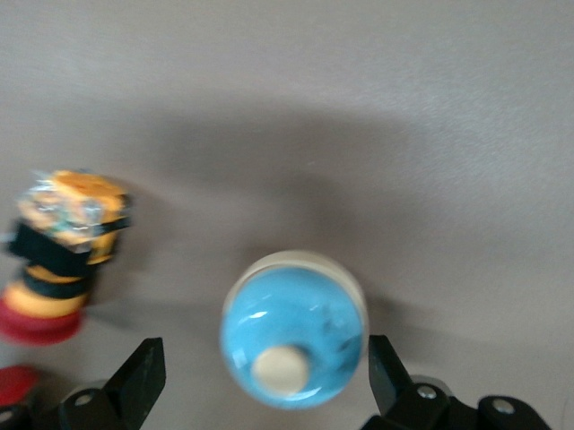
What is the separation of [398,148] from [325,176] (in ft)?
0.105

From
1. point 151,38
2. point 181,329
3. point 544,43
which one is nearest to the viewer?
point 544,43

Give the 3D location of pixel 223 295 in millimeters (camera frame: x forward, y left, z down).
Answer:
(170, 32, 39)

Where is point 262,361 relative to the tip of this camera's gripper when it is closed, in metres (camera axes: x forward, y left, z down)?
(-0.035, -0.001, -0.006)

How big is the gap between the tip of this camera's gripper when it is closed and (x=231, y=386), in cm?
3.9

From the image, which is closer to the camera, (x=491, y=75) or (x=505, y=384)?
(x=491, y=75)

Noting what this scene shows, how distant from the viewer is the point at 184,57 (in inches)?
5.84

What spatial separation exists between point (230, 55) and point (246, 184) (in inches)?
2.17

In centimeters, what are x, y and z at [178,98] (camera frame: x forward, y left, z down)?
(15.3, 4.9, -5.2)

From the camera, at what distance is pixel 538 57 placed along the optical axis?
12.7 centimetres

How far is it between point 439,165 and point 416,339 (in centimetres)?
7.9

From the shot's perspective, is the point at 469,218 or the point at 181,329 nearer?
the point at 469,218

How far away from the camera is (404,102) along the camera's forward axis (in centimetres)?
13.8

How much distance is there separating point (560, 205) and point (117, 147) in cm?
19.3

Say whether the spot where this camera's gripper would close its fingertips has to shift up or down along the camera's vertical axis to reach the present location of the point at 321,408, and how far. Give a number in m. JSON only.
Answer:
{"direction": "down", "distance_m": 0.038}

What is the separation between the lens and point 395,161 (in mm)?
143

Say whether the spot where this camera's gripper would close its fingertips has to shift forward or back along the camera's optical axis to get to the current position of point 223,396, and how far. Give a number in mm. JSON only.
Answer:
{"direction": "forward", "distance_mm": 19}

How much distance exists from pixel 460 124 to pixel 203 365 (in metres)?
0.166

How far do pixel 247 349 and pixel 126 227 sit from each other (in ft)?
0.287

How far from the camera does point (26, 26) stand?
157 mm

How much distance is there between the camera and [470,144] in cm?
13.7

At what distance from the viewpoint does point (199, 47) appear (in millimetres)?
146

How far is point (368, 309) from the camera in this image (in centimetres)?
15.9

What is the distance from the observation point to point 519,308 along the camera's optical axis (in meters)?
0.147

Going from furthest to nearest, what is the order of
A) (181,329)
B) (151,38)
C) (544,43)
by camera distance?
1. (181,329)
2. (151,38)
3. (544,43)

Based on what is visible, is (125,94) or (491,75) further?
(125,94)

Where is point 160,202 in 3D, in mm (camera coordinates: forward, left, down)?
(164, 61, -6)
